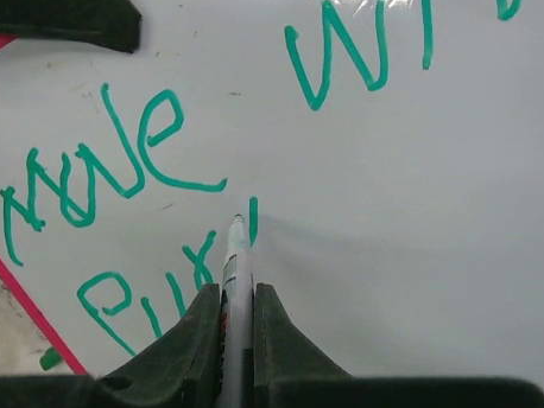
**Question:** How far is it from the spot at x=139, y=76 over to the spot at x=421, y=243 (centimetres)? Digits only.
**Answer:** 12.5

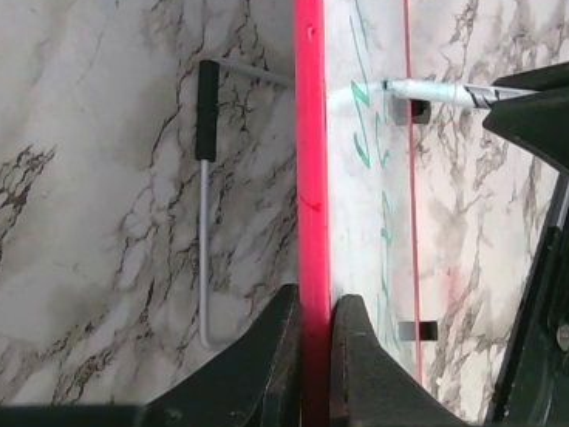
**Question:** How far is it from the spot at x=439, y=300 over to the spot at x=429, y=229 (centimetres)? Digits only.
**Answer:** 5.4

